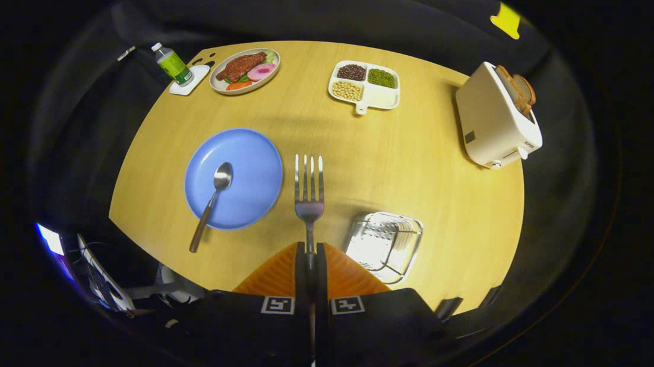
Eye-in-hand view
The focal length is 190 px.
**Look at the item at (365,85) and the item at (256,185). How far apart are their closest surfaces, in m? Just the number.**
0.176

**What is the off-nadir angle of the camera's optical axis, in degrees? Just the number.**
16

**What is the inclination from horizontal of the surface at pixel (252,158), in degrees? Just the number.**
8

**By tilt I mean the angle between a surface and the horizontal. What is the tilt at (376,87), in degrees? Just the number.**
4

